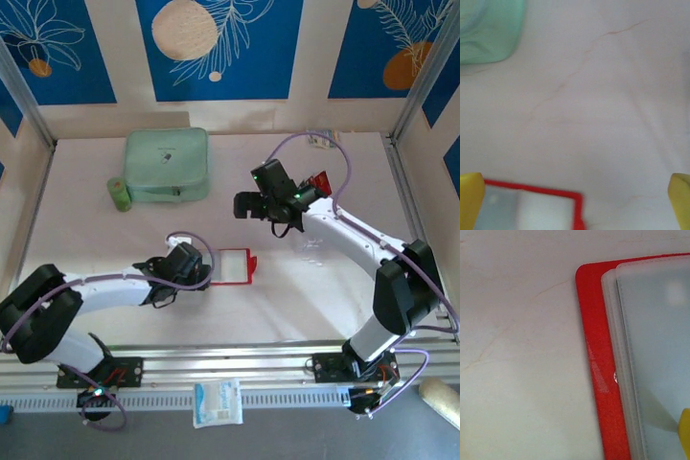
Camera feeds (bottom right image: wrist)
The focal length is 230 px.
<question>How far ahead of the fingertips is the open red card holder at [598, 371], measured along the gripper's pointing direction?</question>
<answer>Approximately 1.9 centimetres.</answer>
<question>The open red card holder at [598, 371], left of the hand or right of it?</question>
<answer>right</answer>
